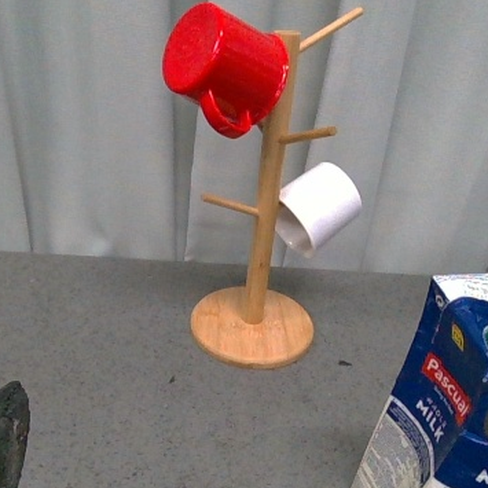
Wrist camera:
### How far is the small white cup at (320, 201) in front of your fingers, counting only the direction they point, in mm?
About 397mm.

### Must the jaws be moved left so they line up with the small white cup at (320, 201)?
No.

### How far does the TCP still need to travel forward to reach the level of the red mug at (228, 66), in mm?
Roughly 329mm.

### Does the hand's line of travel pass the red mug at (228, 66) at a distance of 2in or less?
Yes.

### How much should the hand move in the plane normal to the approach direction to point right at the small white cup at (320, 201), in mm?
Right by 98mm, then down by 102mm.

